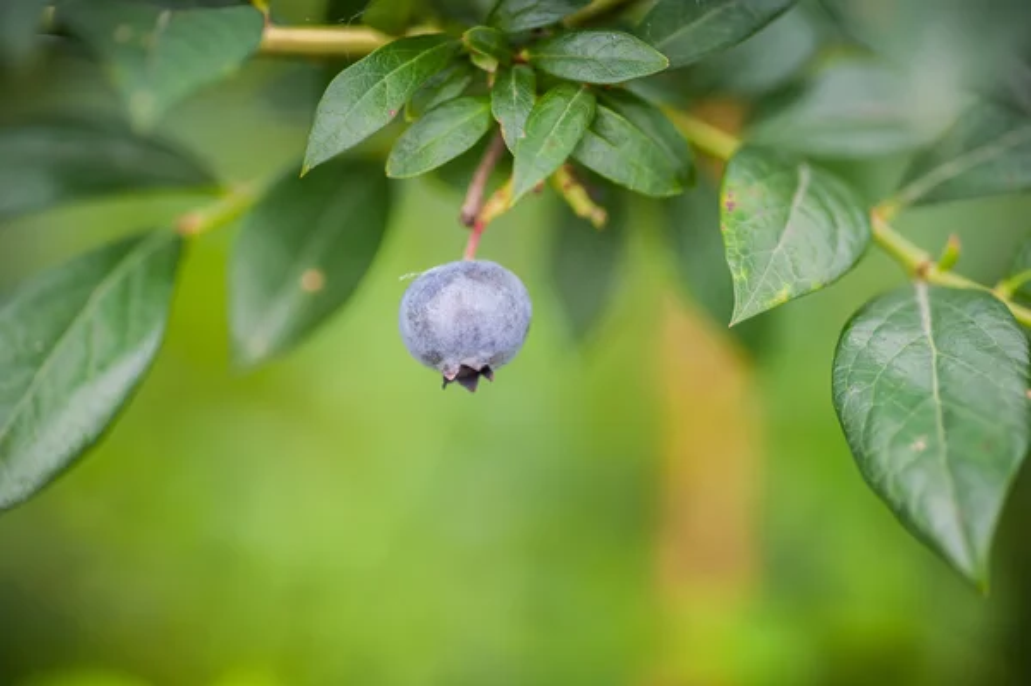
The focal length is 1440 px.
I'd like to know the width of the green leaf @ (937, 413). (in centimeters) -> About 1.8 centimetres, judging by the image.
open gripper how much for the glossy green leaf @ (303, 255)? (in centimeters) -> It's about 1.8 centimetres across.
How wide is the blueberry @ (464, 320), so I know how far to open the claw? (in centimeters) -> I'd estimate 1.4 centimetres.
